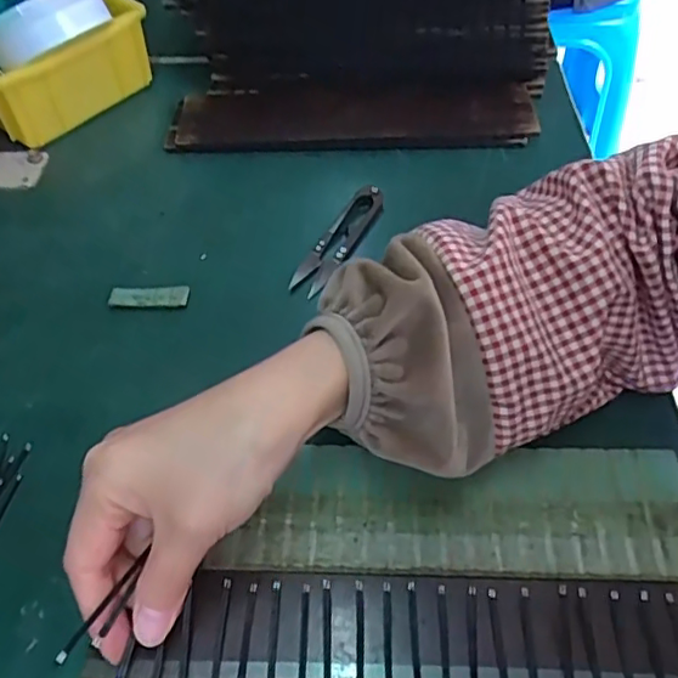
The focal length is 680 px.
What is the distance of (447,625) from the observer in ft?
0.946

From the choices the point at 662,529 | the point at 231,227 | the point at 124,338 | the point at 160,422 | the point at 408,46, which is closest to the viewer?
the point at 160,422

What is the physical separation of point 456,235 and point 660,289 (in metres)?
0.101

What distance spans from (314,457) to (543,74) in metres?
0.370

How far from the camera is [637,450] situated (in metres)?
0.338

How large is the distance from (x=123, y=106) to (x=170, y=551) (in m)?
0.403

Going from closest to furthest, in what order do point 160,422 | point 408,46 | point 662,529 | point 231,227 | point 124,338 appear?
1. point 160,422
2. point 662,529
3. point 124,338
4. point 231,227
5. point 408,46

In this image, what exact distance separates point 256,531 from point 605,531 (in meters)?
0.162

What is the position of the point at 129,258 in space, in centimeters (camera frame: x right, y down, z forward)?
(-13.6, -5.2, 43.8)

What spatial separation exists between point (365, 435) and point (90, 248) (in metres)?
0.254

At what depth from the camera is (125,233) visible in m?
0.452

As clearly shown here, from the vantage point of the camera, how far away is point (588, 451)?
33.8 cm

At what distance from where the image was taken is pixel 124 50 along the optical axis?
19.96 inches

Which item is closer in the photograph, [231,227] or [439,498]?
[439,498]

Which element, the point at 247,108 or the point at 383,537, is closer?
the point at 383,537

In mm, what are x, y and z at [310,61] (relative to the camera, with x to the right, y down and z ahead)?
(-22, -214, 521)

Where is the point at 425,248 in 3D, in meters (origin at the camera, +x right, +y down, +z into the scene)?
(0.040, -0.041, 0.310)

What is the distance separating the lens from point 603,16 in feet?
4.147

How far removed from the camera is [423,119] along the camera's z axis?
0.511 metres

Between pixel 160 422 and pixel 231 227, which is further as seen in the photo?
pixel 231 227

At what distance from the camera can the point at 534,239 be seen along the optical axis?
0.316m

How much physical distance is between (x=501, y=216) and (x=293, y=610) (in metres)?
0.201

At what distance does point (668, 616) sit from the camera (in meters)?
0.287
